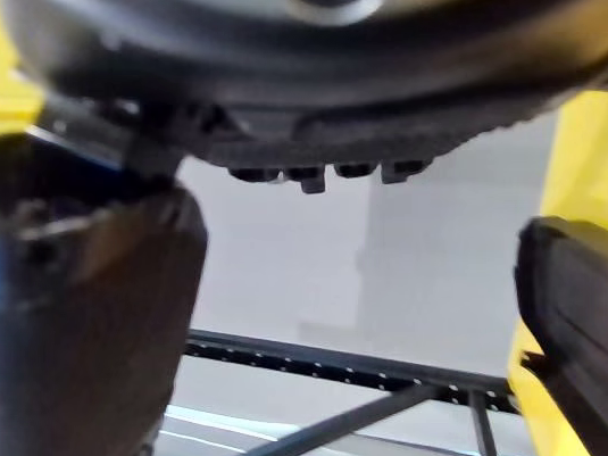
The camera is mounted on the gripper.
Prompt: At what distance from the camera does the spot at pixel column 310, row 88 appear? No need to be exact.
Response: 5 centimeters.

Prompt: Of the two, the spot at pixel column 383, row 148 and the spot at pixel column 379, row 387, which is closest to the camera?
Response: The spot at pixel column 383, row 148.

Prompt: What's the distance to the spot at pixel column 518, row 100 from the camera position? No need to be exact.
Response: 6 centimeters.

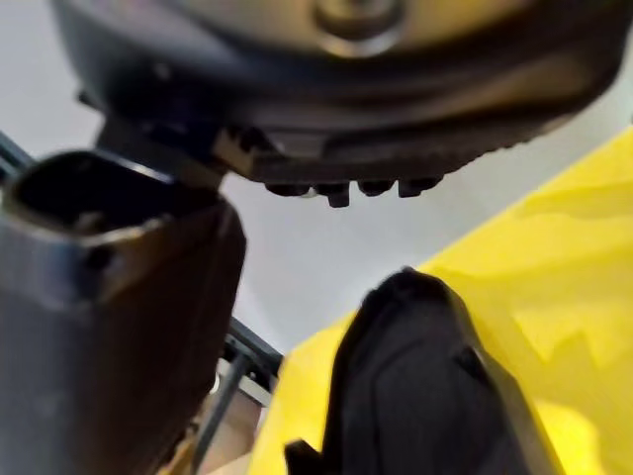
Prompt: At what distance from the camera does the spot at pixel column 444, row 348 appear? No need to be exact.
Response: 17 centimeters.

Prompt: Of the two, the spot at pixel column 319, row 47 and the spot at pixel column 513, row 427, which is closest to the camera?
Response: The spot at pixel column 319, row 47.

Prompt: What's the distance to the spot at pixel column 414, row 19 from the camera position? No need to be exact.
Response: 4 centimeters.

